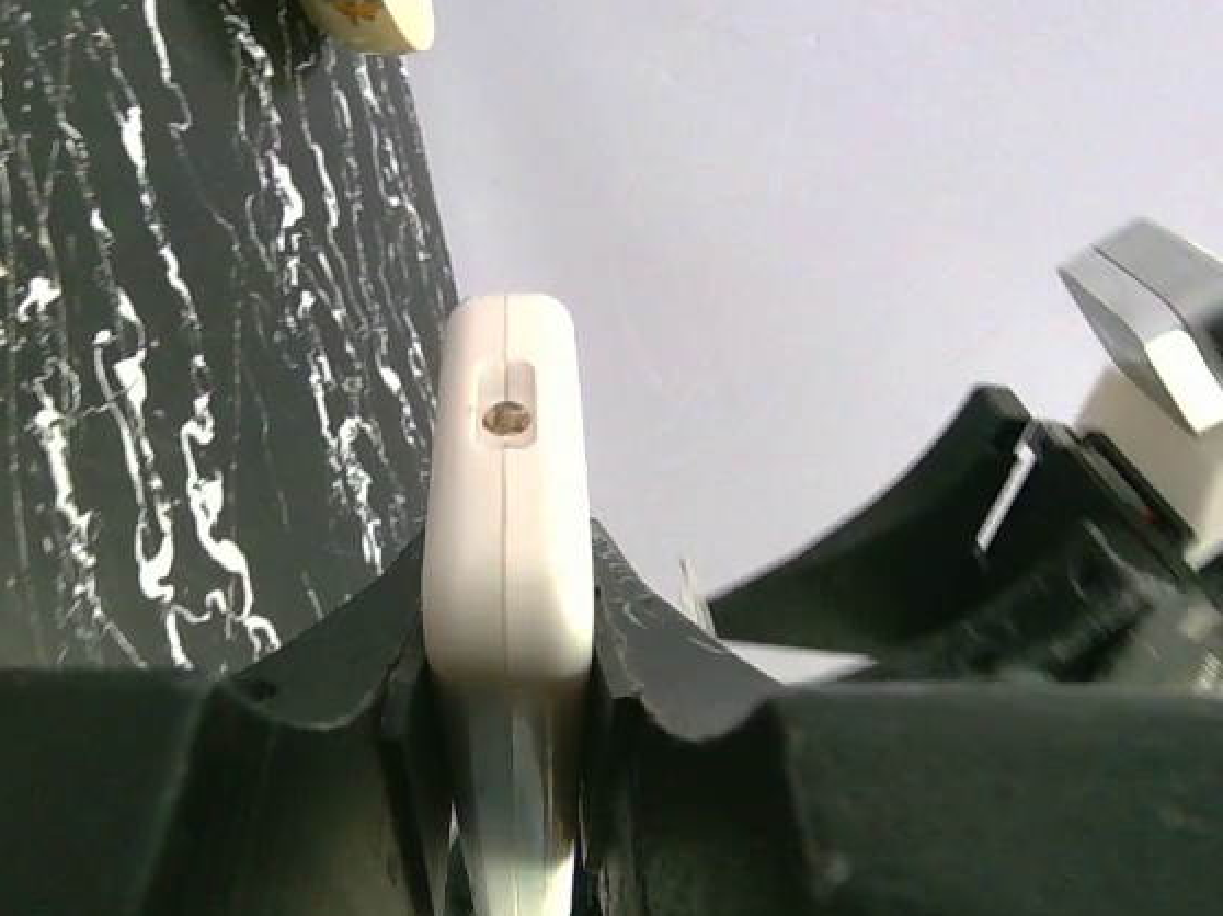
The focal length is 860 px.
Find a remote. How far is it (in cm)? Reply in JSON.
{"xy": [505, 487], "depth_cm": 8.8}
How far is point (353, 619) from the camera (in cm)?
9.7
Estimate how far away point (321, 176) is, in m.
0.53
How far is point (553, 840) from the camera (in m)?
0.10
